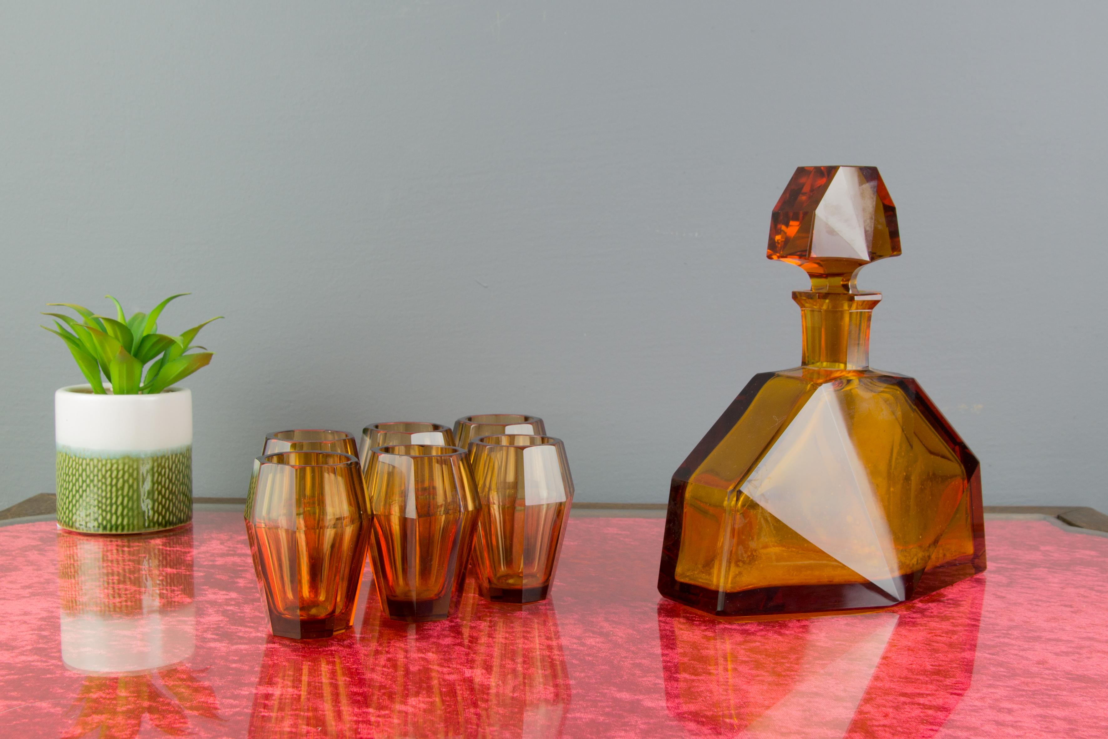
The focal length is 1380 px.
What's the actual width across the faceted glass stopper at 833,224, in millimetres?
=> I'd estimate 63mm.
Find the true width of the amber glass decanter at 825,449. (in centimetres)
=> Roughly 12.8cm.
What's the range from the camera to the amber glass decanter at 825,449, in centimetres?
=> Roughly 64.2cm from the viewpoint.
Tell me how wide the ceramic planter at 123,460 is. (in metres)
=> Looks like 0.074m.
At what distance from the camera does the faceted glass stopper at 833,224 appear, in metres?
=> Maybe 0.647m.
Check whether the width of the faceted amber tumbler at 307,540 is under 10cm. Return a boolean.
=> True
